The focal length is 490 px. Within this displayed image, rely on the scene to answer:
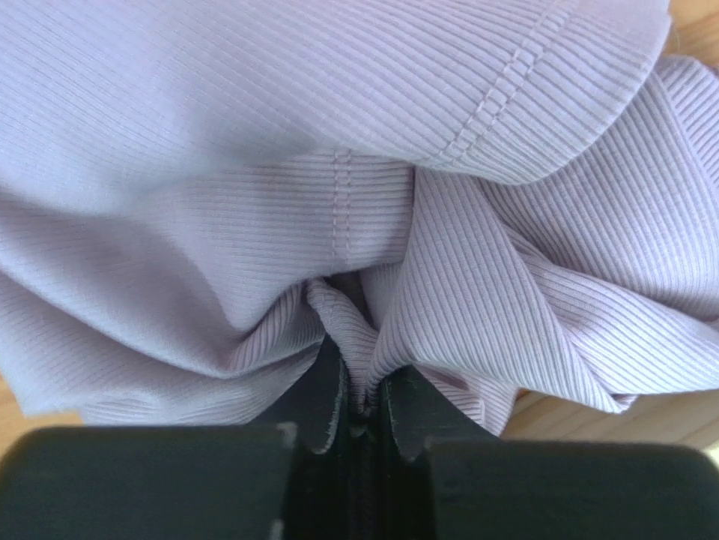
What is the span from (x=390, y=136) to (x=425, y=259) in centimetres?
3.0

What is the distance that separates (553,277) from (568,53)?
0.045 meters

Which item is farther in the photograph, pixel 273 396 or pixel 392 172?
pixel 273 396

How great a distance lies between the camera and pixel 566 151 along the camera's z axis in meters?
0.091

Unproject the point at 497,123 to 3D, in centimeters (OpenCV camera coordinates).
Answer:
(2.5, -2.7, 8.8)

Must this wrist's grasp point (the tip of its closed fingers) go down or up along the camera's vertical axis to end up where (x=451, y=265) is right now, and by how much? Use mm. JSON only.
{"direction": "up", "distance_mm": 21}

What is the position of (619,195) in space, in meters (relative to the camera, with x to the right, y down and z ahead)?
(0.056, -0.016, 0.103)

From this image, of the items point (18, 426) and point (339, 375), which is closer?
point (339, 375)

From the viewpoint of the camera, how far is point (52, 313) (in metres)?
0.124

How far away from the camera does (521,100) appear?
86 mm

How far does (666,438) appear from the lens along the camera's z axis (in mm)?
141

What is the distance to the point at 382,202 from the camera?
11.3cm

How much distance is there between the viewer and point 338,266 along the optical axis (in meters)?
0.119

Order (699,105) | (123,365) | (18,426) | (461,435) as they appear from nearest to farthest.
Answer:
(461,435) → (699,105) → (123,365) → (18,426)

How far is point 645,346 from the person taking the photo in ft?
0.341

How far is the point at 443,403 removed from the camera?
8.7cm

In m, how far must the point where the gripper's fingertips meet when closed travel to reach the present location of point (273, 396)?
0.033

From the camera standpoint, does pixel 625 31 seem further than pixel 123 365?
No

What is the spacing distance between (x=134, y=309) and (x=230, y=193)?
0.039 metres

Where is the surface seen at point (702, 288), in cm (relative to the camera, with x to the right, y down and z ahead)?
(7.9, 0.4, 11.0)

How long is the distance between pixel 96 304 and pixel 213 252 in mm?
31

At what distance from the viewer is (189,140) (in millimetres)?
107

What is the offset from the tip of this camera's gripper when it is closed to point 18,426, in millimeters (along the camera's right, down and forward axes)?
(-113, 30, 8)

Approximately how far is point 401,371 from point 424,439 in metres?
0.034

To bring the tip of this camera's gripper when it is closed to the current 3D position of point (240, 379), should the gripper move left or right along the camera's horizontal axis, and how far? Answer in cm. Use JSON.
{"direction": "left", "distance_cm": 3.5}

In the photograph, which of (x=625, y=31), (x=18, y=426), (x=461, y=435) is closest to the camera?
(x=461, y=435)

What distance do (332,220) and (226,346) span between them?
47 mm
